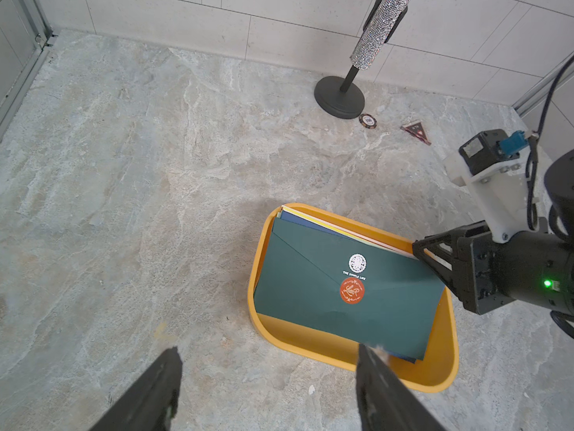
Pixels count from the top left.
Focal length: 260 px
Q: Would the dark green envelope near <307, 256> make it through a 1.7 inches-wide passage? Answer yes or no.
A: no
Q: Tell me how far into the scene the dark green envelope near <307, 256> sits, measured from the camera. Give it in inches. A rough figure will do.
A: around 12 inches
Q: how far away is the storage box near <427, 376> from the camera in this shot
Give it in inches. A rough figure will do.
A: around 12 inches
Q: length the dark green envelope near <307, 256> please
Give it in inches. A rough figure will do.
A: around 8 inches
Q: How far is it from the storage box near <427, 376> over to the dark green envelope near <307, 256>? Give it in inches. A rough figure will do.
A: around 7 inches
